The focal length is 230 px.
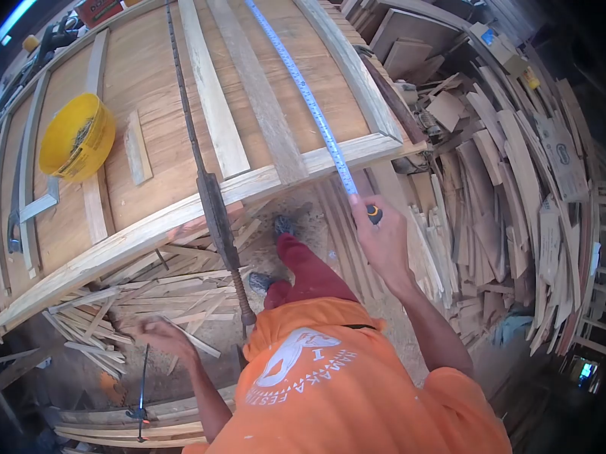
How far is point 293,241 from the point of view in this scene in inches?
48.98

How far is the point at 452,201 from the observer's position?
5.021ft

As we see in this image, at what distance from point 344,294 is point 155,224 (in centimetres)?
48.7

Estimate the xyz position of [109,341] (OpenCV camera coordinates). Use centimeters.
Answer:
(-147.2, 85.5, 114.6)

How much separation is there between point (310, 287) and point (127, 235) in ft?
1.63

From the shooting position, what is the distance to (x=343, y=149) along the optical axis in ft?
1.30

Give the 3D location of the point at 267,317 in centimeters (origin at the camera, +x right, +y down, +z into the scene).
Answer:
(-8.0, 21.0, 50.5)

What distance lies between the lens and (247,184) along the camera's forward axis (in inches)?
14.00

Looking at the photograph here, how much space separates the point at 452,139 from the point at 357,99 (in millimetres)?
1468

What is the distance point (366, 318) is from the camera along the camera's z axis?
475 mm

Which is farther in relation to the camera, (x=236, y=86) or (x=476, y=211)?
(x=476, y=211)

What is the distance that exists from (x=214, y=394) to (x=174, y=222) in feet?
1.27

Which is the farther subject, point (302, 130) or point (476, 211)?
point (476, 211)

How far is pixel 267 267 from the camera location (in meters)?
1.45

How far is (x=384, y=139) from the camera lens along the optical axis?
0.41 meters

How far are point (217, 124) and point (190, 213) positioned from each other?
0.16m

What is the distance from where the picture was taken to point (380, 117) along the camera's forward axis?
41.3cm

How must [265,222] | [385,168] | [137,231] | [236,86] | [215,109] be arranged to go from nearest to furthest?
1. [137,231]
2. [215,109]
3. [236,86]
4. [385,168]
5. [265,222]

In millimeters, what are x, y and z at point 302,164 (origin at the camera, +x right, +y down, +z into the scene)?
(-1, -102, 367)

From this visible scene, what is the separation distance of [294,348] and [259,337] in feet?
0.56

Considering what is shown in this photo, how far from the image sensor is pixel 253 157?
0.41m

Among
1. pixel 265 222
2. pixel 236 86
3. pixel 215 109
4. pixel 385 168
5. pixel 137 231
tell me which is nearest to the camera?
pixel 137 231
